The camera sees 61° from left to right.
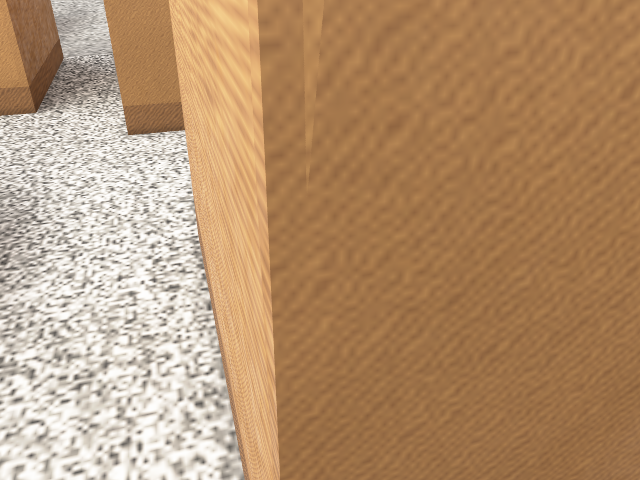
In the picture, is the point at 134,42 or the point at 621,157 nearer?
the point at 621,157

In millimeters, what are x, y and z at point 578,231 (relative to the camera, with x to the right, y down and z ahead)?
(159, -5, 332)

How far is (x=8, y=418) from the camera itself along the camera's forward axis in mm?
963

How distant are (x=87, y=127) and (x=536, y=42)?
231.4 centimetres

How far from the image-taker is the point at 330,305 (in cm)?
30.6

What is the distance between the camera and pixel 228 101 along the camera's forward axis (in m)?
0.359

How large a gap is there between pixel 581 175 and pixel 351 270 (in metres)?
0.144

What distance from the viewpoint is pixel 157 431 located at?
94.2cm

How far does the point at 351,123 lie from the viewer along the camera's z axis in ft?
0.831

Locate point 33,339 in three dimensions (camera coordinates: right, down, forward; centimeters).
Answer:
(-60.7, 21.1, 114.1)

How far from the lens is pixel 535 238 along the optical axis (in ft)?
1.066

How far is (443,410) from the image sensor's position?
385 millimetres

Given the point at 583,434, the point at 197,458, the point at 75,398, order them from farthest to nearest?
the point at 75,398, the point at 197,458, the point at 583,434

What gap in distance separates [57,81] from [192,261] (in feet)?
6.681

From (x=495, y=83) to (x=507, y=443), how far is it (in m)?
0.299

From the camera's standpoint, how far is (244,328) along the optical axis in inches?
18.94

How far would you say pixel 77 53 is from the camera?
345.5 cm

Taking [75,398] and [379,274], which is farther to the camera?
[75,398]

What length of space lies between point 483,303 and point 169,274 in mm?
1119

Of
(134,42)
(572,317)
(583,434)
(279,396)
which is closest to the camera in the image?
(279,396)

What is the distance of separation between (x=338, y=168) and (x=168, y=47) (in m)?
2.028

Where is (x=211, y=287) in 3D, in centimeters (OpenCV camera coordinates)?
(-22.2, 9.7, 110.2)

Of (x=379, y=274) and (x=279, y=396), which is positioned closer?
(x=379, y=274)
